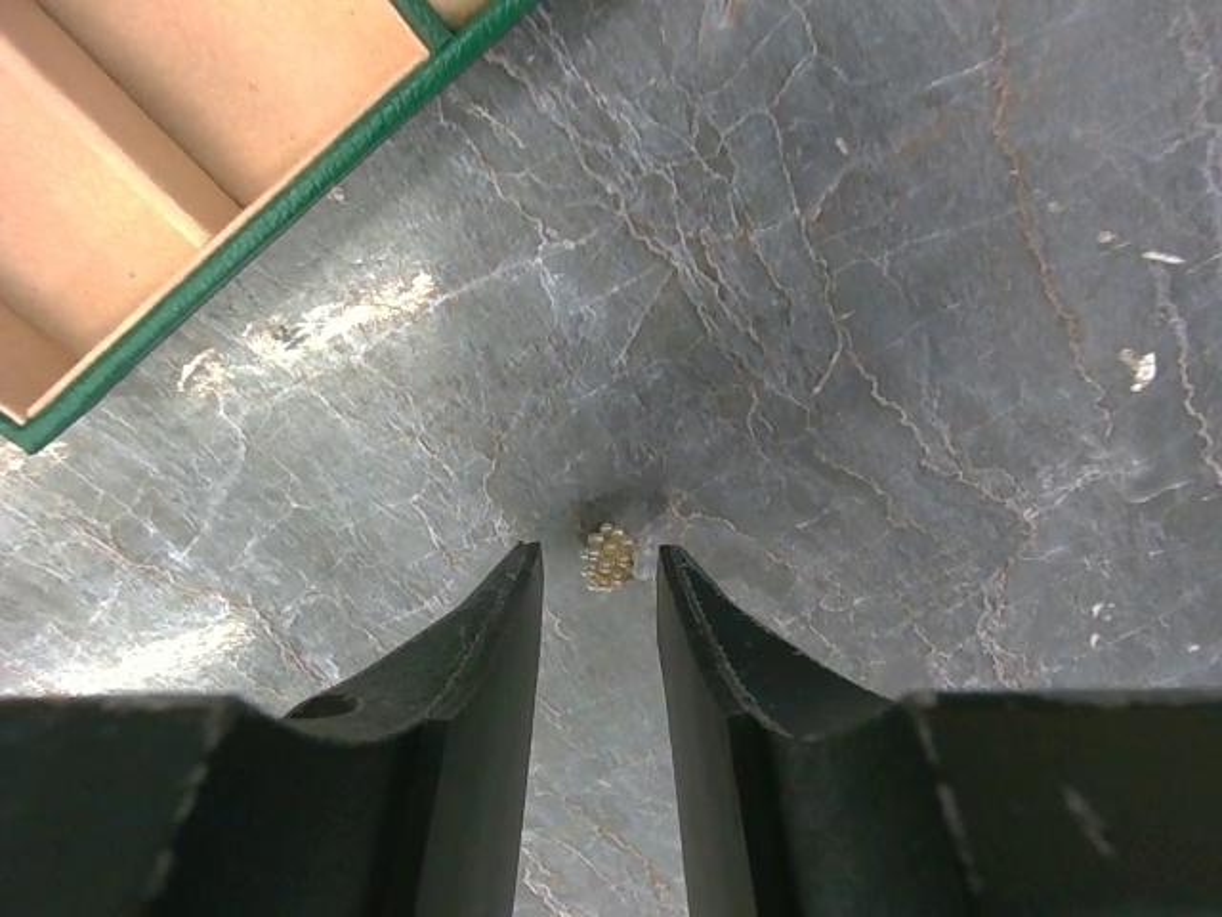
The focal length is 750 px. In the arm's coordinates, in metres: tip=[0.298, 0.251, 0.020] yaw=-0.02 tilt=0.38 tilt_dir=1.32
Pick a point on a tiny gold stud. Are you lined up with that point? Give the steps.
Tiny gold stud: pixel (610, 556)
Going straight down, the gripper lands at: (595, 547)
Offset right in the picture ≈ 0.002 m
Offset up in the picture ≈ -0.001 m
Picture right, in the arm's axes = (cos(yaw), sin(yaw)) = (cos(-0.02), sin(-0.02)) = (1.000, -0.020)
Picture up, in the arm's axes = (-sin(yaw), cos(yaw)) = (0.020, 1.000)
Move = offset right · picture right + offset up · picture up = 0.002 · (1.000, -0.020) + (-0.001) · (0.020, 1.000) = (0.002, -0.001) m
Target = tip + move = (0.298, 0.251) + (0.002, -0.001) = (0.300, 0.250) m
Length of the move = √(0.002² + (-0.001)²) = 0.002 m
Lined up (within 0.02 m)? 0.002 < 0.02, so yes
